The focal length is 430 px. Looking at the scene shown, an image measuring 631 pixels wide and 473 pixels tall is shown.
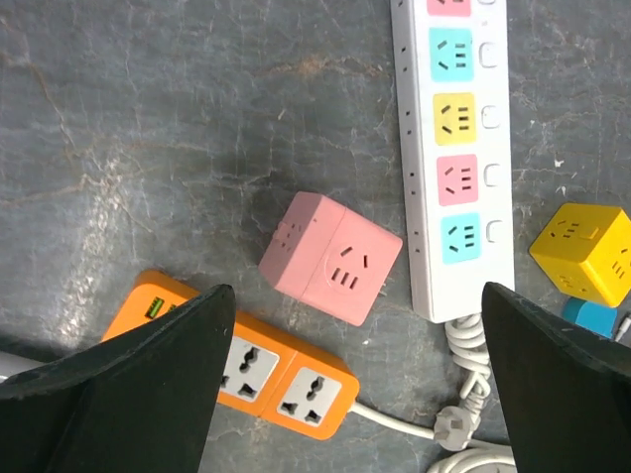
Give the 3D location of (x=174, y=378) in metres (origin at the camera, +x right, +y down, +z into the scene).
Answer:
(-0.033, 0.034, 0.105)

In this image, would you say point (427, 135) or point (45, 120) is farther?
point (427, 135)

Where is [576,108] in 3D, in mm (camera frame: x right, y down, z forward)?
(229, -113, 352)

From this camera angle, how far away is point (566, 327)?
95 millimetres

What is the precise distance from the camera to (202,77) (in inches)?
10.51

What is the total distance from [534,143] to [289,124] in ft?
0.688

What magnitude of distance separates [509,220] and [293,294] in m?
0.178

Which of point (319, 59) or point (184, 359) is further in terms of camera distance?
point (319, 59)

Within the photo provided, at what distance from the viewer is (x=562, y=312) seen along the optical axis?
378 mm

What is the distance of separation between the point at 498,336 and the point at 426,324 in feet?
0.716

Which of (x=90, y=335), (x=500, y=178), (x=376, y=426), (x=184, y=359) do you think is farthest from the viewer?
(x=376, y=426)

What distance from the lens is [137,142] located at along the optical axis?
0.859 feet

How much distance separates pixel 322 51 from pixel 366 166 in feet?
0.267

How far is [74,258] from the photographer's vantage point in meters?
0.261

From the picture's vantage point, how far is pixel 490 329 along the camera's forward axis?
0.431ft

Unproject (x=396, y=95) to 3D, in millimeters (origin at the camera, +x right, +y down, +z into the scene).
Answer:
(58, -101, 303)

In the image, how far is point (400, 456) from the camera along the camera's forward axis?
345mm

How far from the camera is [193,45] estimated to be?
263 millimetres

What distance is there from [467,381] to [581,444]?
27.9cm

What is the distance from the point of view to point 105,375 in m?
0.079

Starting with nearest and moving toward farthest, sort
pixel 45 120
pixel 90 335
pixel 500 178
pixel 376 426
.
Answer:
1. pixel 45 120
2. pixel 90 335
3. pixel 500 178
4. pixel 376 426

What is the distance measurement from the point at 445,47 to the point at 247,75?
5.15 inches

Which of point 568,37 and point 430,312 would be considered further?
point 568,37
